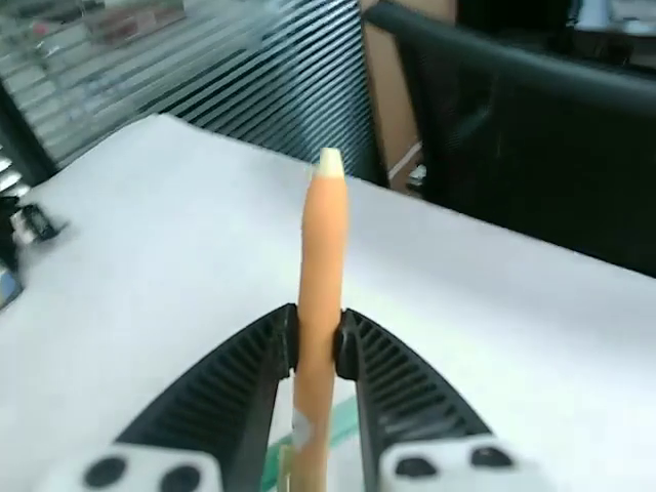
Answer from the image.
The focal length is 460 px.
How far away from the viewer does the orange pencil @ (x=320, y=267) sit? approx. 126 millimeters
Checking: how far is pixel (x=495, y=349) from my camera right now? approx. 381 millimeters
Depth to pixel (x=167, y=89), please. approx. 748 millimeters
